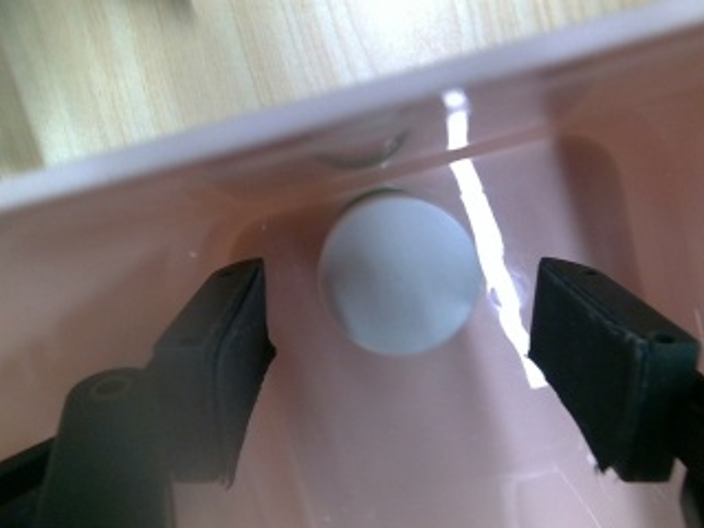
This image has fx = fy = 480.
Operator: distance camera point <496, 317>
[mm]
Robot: 177 mm
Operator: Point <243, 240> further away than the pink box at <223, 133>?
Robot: Yes
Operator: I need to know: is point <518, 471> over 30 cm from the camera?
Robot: No
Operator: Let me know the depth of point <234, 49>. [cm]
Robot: 16.6 cm
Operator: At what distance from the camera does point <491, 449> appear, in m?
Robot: 0.184 m
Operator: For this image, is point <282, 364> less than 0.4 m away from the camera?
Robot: Yes
